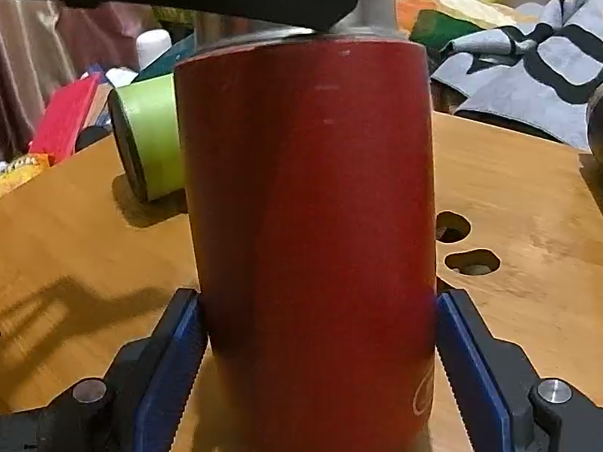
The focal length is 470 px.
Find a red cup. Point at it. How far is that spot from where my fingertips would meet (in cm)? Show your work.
Where the fingertips would meet: pixel (319, 313), depth ~ 12.9 cm
Red cup: pixel (303, 138), depth ~ 8.5 cm
Forward = object depth - fingertip depth = 8.5 - 12.9 = -4.4 cm
Right of the fingertips ~ -0.3 cm
Down from the fingertips ~ -4.5 cm
Total distance = sqrt(forward**2 + right**2 + down**2) = sqrt((-4.4)**2 + (-0.3)**2 + (-4.5)**2) = 6.3 cm
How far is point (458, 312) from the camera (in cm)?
10.2
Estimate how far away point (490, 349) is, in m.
0.087
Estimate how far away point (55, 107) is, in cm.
83.4
